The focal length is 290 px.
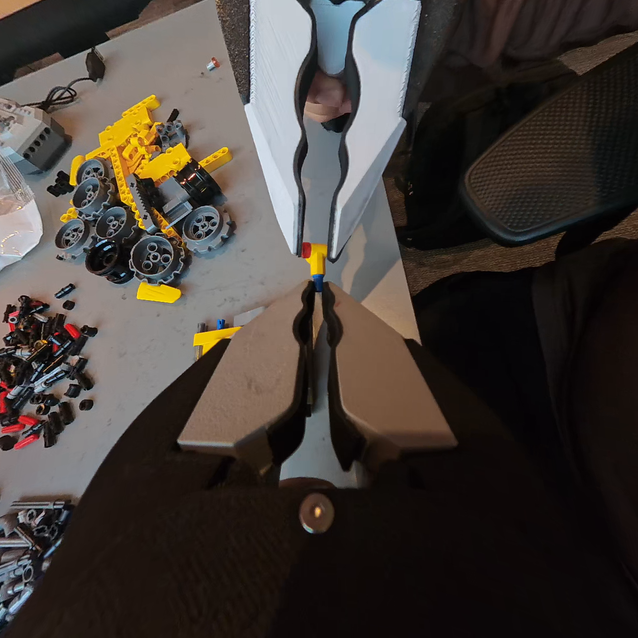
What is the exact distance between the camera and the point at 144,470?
0.199 ft

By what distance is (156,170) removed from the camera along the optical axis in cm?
23.7

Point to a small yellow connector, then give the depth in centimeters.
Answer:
(317, 258), 13.7 centimeters

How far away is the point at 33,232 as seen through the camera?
0.262 m

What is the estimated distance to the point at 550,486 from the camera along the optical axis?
0.679 feet

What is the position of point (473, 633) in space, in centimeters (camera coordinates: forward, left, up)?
(3.9, -2.0, -4.1)

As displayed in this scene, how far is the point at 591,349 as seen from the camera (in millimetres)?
197

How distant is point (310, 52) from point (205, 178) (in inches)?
5.01

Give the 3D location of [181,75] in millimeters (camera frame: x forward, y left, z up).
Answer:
(296, 144, 256)

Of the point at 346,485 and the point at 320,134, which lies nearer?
the point at 346,485

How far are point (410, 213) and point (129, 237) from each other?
0.731 metres

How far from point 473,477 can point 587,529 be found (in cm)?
22.6

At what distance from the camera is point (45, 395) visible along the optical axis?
8.22 inches

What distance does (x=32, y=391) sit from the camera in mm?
216

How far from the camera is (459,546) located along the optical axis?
0.154 feet

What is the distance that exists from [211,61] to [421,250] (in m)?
0.732

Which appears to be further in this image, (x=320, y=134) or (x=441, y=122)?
(x=441, y=122)

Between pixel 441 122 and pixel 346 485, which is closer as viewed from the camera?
pixel 346 485
